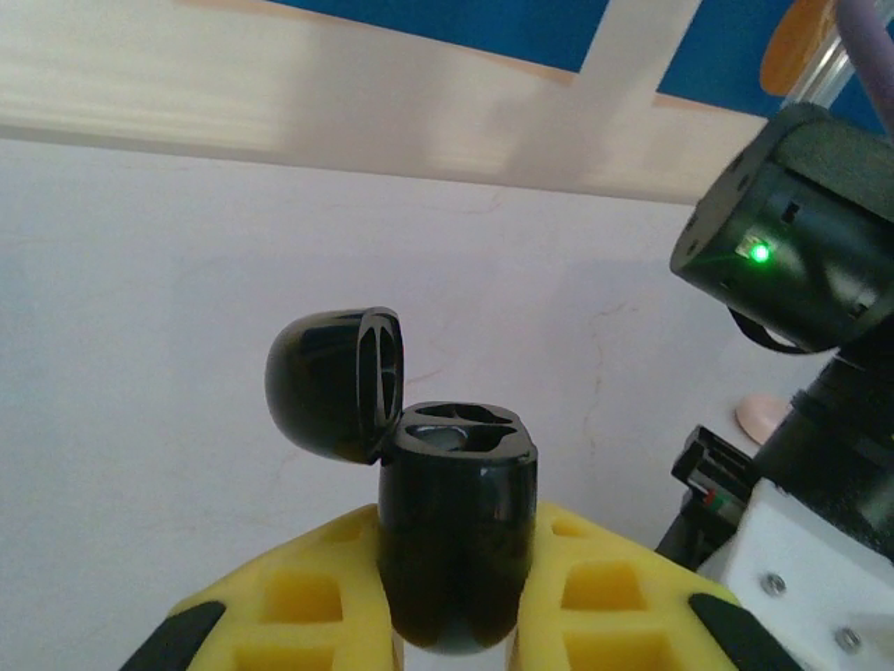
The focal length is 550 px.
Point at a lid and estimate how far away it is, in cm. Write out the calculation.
Location: (333, 380)
Edge pixels: (334, 312), (334, 457)
Span in the image = 457 - 312 = 145 px
Physical span ~ 2.0 cm
Distance from the camera = focal length * physical span / span in the image = 550 * 2.0 / 145 = 7.6 cm
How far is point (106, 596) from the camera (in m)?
0.205
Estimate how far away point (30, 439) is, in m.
0.241
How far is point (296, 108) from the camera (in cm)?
51.2
